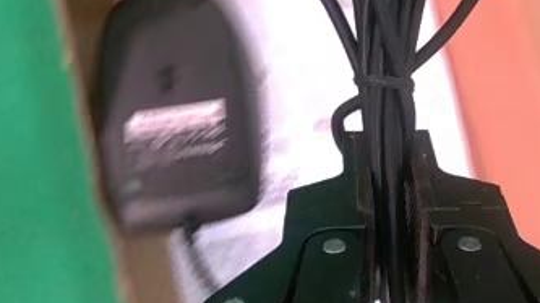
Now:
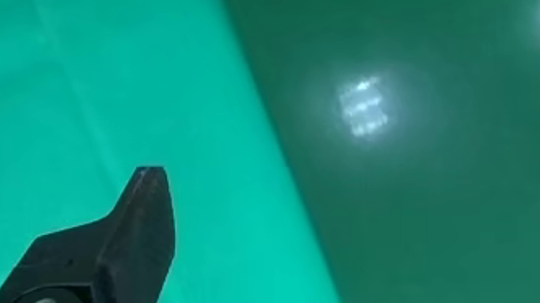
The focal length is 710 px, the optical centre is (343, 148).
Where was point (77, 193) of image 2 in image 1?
out of view
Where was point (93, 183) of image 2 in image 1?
out of view
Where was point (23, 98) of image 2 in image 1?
out of view
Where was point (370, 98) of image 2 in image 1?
out of view
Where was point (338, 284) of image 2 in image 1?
out of view
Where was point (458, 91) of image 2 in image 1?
out of view
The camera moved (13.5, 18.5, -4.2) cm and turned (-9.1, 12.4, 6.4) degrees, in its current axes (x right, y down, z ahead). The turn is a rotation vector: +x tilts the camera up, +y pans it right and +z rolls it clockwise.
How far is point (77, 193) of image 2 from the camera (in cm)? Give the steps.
Same point in image 1: out of view, so can't triangulate
Estimated depth: about 38.1 cm
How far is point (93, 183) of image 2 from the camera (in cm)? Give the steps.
Same point in image 1: out of view, so can't triangulate
Estimated depth: about 38.6 cm
